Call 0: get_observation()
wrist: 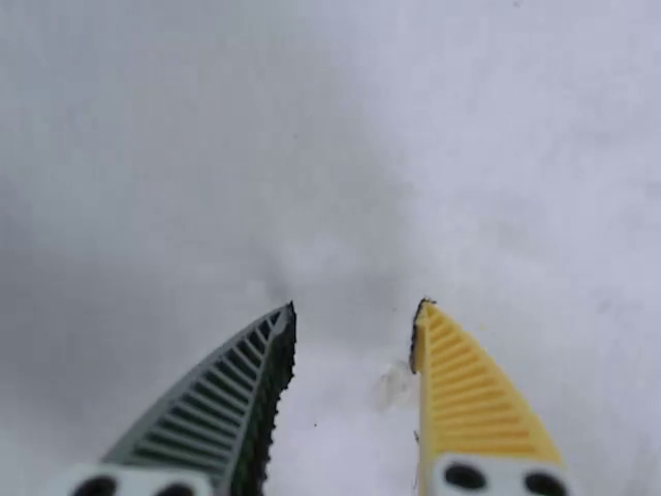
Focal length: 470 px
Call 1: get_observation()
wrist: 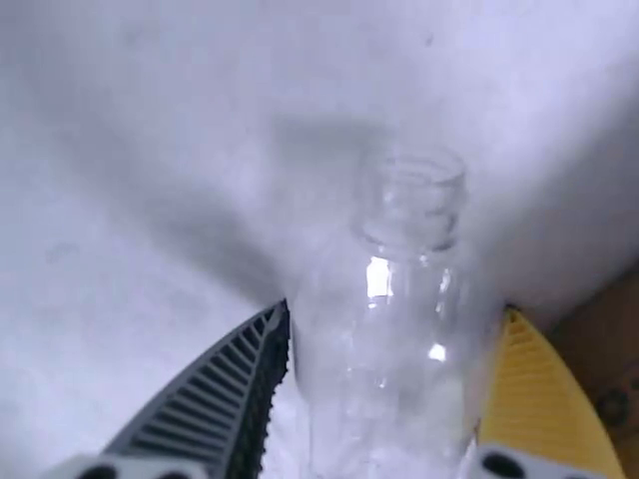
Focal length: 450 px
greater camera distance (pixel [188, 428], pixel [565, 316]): pixel [565, 316]
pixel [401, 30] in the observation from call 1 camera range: 7.7 cm
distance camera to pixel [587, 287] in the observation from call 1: 10.9 cm
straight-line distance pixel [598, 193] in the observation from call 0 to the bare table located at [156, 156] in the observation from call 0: 12.2 cm
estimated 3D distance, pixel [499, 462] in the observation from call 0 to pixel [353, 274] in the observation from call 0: 6.9 cm
